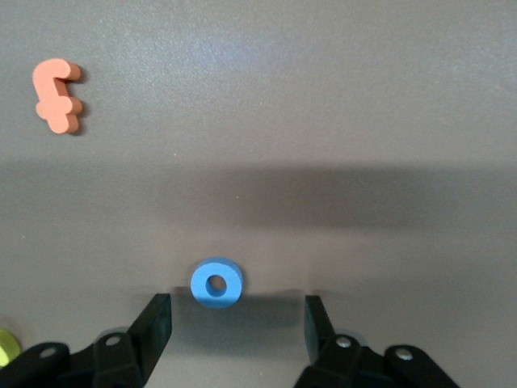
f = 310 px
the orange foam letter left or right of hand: left
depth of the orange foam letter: 0.136 metres
